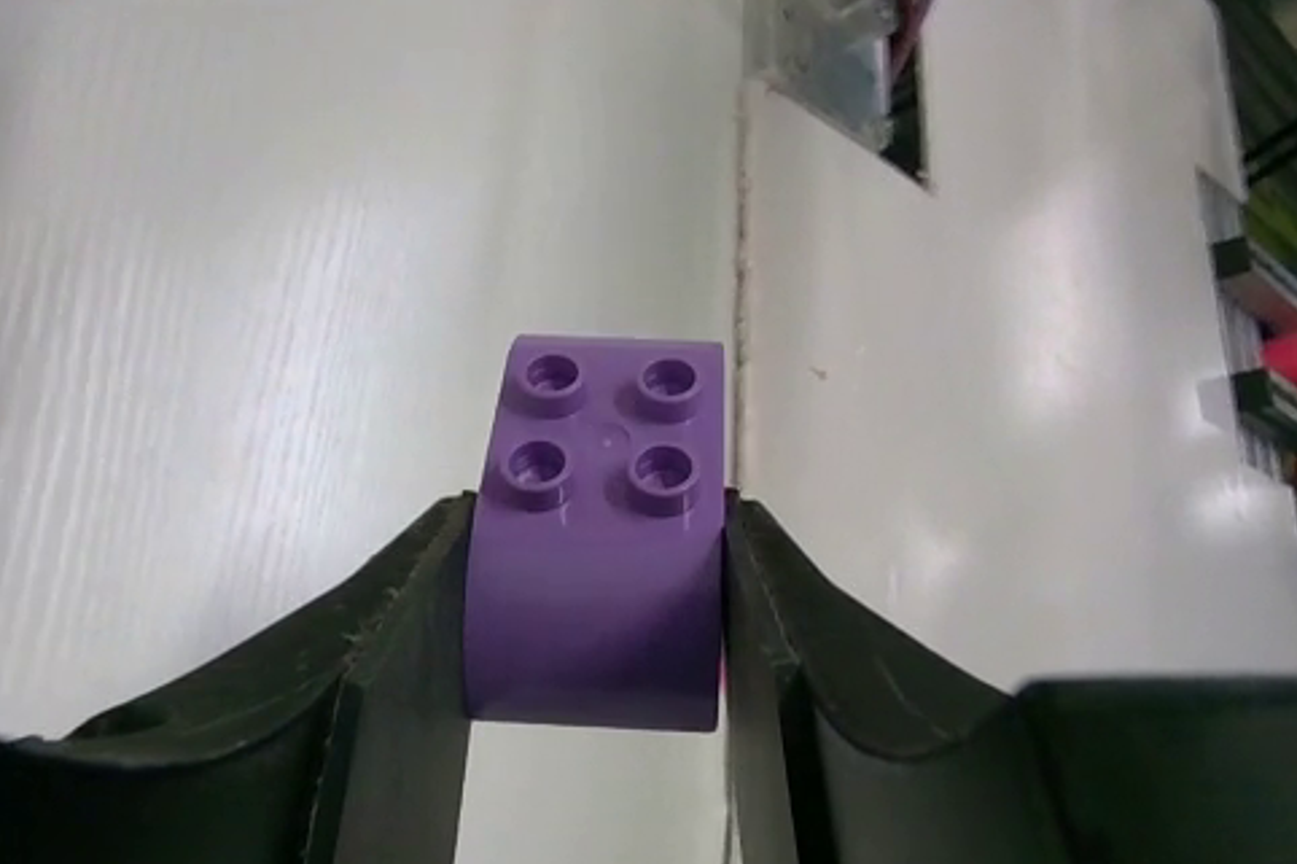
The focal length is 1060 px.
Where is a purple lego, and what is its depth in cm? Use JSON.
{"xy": [596, 574], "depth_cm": 12.8}
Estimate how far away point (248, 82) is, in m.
0.285
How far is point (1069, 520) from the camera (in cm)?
54.4
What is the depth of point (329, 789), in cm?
7.5
